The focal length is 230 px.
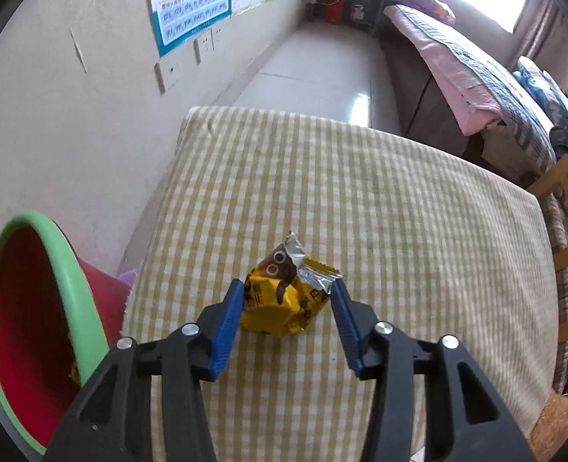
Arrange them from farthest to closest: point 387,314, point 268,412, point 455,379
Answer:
point 387,314 > point 268,412 > point 455,379

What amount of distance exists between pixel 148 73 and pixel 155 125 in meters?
0.139

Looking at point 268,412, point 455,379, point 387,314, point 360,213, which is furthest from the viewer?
point 360,213

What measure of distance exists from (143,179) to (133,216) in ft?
0.309

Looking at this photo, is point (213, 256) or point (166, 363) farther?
point (213, 256)

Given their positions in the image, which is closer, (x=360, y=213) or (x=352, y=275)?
(x=352, y=275)

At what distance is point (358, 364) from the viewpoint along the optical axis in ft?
0.210

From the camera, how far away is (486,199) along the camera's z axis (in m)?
0.193

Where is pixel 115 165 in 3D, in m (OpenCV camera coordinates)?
(-0.352, -0.134, 0.374)

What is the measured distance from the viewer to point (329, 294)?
0.111 meters

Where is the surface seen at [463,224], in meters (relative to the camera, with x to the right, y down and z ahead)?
(0.173, -0.006, 0.174)

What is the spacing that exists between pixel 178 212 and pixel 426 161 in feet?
0.771

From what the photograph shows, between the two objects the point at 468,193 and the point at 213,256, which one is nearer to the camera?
the point at 213,256

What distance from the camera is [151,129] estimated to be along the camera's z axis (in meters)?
0.452

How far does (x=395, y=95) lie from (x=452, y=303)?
3.764 feet

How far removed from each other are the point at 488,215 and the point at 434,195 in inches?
3.37

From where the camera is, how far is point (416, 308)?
14.1 centimetres

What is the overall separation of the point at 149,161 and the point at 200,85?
0.299 meters

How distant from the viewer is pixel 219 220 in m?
0.156

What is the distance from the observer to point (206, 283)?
5.43 inches

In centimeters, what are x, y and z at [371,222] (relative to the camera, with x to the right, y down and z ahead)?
(6.6, -0.6, 16.6)

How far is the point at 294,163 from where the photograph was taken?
0.587 ft

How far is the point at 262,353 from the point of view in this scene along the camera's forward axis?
12.4 centimetres
